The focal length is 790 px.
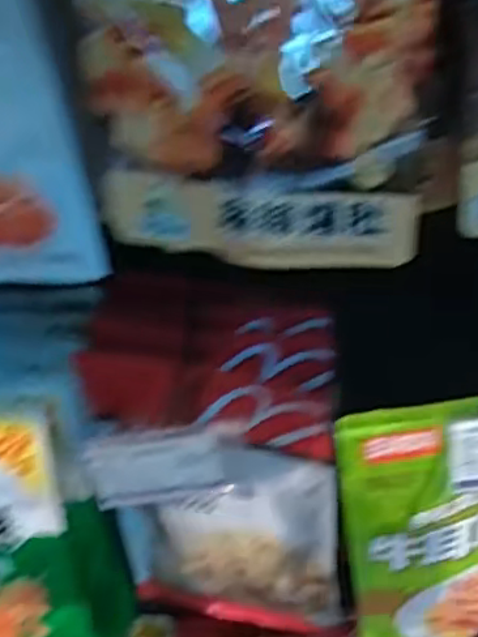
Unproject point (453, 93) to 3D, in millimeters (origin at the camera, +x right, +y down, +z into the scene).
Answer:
(96, -98, 363)

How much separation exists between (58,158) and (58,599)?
0.300m

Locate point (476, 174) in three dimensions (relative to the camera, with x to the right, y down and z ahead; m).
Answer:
(0.109, -0.065, 0.369)

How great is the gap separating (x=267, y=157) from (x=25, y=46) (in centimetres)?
11.6

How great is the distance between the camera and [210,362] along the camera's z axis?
54.5 centimetres

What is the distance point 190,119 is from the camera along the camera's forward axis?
0.377 m

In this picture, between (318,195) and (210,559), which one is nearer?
(318,195)

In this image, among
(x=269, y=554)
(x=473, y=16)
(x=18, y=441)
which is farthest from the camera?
(x=269, y=554)

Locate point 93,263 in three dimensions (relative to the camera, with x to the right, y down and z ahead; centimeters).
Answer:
(-7.5, -2.7, 43.3)

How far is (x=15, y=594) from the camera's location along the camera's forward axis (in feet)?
1.763

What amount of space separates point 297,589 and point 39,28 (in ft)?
1.309

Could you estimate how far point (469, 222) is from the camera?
377mm

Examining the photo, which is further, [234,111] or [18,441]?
[18,441]

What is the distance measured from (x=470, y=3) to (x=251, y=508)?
33.6cm

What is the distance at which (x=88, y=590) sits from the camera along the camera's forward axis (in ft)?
1.797

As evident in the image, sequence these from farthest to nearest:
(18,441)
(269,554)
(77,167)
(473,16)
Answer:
(269,554), (18,441), (77,167), (473,16)

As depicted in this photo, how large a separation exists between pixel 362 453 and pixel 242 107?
207 millimetres

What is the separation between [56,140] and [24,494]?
22.1 centimetres

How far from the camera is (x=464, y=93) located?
1.179 ft

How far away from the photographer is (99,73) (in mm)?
388

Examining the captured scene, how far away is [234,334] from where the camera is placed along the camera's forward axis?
565mm

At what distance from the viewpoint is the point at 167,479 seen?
40.9 centimetres

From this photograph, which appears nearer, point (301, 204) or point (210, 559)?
point (301, 204)
